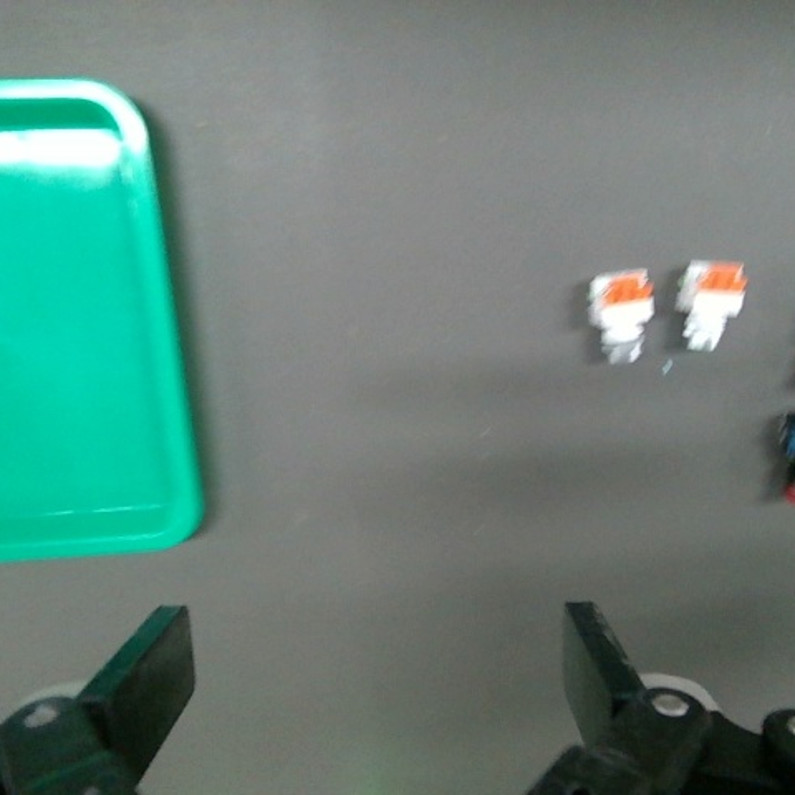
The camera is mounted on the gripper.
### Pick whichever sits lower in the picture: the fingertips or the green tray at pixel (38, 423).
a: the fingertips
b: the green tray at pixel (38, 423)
a

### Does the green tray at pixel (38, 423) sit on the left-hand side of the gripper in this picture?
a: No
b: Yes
b

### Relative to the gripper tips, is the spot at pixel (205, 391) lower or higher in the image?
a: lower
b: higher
b

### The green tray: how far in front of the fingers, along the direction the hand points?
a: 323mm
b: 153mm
a

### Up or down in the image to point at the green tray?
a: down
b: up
b

